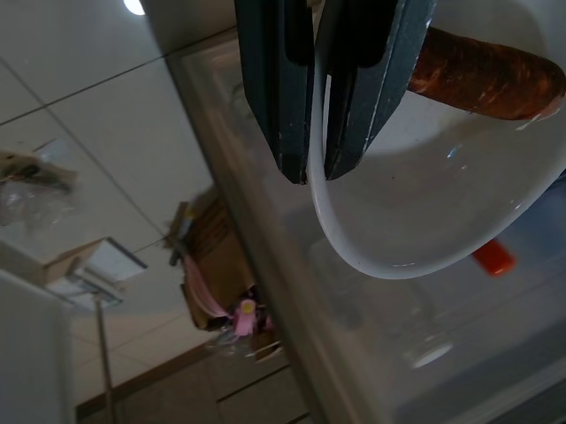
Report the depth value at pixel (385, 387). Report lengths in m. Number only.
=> 0.261
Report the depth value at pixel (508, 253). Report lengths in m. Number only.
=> 0.249
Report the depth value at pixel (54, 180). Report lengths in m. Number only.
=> 0.743
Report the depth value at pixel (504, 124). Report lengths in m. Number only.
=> 0.145
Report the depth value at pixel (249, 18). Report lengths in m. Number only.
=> 0.064
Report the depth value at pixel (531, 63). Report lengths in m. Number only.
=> 0.116
